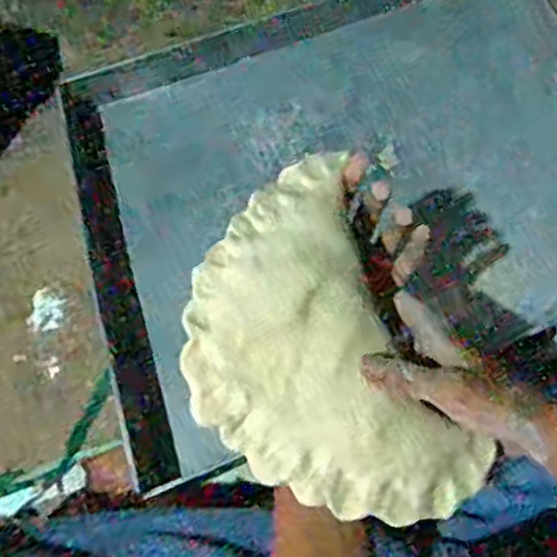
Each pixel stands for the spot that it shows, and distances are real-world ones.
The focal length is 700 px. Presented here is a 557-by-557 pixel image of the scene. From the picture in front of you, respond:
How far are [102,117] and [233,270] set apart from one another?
1.285ft

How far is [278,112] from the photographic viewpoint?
745mm

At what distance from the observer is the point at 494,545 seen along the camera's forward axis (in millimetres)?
481

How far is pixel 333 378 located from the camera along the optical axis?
42.6 centimetres

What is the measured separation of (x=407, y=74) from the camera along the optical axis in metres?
0.70

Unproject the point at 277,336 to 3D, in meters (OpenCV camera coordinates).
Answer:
(0.002, 0.032, 0.434)

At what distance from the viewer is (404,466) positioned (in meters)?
0.42

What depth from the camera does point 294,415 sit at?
0.43m

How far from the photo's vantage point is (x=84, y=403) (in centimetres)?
68.8

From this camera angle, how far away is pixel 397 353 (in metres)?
0.43

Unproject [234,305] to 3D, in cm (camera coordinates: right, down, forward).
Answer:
(-2.3, 1.4, 44.1)

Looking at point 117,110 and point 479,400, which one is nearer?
point 479,400

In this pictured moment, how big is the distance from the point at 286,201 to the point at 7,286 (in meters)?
0.39

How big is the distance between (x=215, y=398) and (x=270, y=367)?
0.116ft

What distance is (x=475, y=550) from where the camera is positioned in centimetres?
48.4

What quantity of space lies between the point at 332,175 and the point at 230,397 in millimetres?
147

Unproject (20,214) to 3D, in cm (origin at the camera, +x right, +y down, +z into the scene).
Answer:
(-25.1, -7.0, 77.2)

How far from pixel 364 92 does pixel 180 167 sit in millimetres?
208

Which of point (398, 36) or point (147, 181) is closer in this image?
point (398, 36)

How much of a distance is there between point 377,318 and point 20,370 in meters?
0.41

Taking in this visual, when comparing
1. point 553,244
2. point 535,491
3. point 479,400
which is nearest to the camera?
point 479,400

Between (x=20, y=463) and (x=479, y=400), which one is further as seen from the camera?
(x=20, y=463)

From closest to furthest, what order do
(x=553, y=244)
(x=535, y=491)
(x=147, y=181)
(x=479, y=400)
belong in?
(x=479, y=400), (x=535, y=491), (x=553, y=244), (x=147, y=181)
